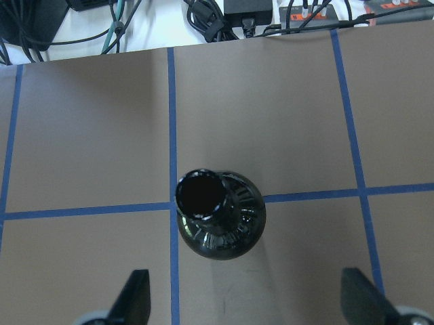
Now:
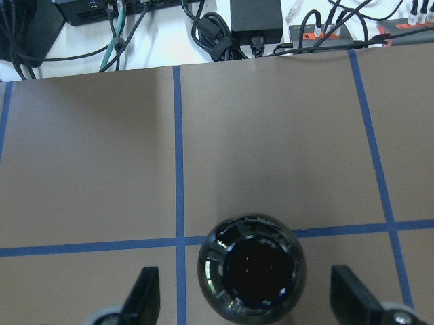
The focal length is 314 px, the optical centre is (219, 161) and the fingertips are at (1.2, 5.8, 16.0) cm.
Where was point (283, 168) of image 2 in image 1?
[265, 140]
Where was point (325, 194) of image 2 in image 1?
[303, 163]
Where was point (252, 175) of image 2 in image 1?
[238, 147]
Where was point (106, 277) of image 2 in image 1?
[109, 236]
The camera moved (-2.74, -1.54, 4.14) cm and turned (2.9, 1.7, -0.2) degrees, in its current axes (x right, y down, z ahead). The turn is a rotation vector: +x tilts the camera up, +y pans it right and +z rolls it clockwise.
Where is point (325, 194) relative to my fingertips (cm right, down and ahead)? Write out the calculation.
In image 1: (303, 163)
Lens distortion: small
With the camera's turn undone = (303, 163) rotated by (-2.9, -1.7, 0.2) degrees = (293, 179)
Disparity in x = 293 - 325 = -32 px
Pixels from centre = 293 - 219 = 74 px
Depth = (focal length * move right - pixels from centre * move ahead) / disparity = (314 * (-2.74) - 74 * 4.14) / (-32) = (-860.36 - 306.36) / (-32) = -1166.72 / (-32) = 36.5 cm
Right of the camera = (x - centre x) * depth / focal length = (325 - 219) * 36.5 / 314 = 12.3 cm
Down from the camera = (y - centre y) * depth / focal length = (194 - 161) * 36.5 / 314 = 3.8 cm
From the fingertips = (right, down, depth) - fingertips = (12.3, 3.8, 36.5) - (1.2, 5.8, 16.0) = (11.1, -2.0, 20.5) cm
Would the fingertips close on that exact spot? no
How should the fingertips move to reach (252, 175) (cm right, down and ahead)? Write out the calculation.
In image 1: (238, 147)
Lens distortion: small
With the camera's turn undone = (238, 147) rotated by (-2.9, -1.7, 0.2) degrees = (229, 163)
Disparity in x = 229 - 252 = -23 px
Pixels from centre = 229 - 219 = 10 px
Depth = (focal length * move right - pixels from centre * move ahead) / disparity = (314 * (-2.74) - 10 * 4.14) / (-23) = (-860.36 - 41.4) / (-23) = -901.76 / (-23) = 39.2 cm
Right of the camera = (x - centre x) * depth / focal length = (252 - 219) * 39.2 / 314 = 4.1 cm
Down from the camera = (y - centre y) * depth / focal length = (175 - 161) * 39.2 / 314 = 1.7 cm
From the fingertips = (right, down, depth) - fingertips = (4.1, 1.7, 39.2) - (1.2, 5.8, 16.0) = (2.9, -4.1, 23.2) cm
Would the fingertips close on that exact spot? no
